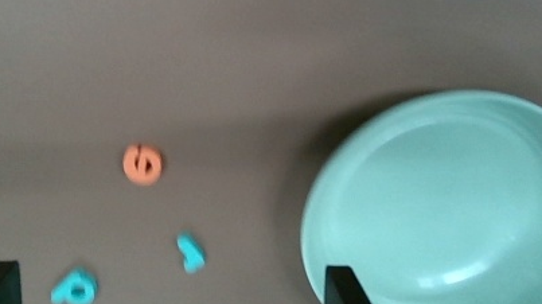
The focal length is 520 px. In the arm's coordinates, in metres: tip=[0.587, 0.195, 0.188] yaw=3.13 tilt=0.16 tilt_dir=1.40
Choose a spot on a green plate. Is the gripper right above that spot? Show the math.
Green plate: pixel (460, 205)
Where the gripper would land: (199, 99)
Gap right in the picture ≈ 0.181 m
Gap up in the picture ≈ -0.077 m
Picture right, in the arm's axes = (cos(yaw), sin(yaw)) = (cos(3.13), sin(3.13)) = (-1.000, 0.012)
Picture up, in the arm's axes = (-sin(yaw), cos(yaw)) = (-0.012, -1.000)
Move = gap right × picture right + gap up × picture up = 0.181 × (-1.000, 0.012) + (-0.077) × (-0.012, -1.000) = (-0.180, 0.079) m
Target = tip + move = (0.587, 0.195) + (-0.180, 0.079) = (0.407, 0.274) m
Distance to move = √((-0.180)² + 0.079²) = 0.197 m
Lined up (within 0.02 m)? 0.197 ≥ 0.02, so no
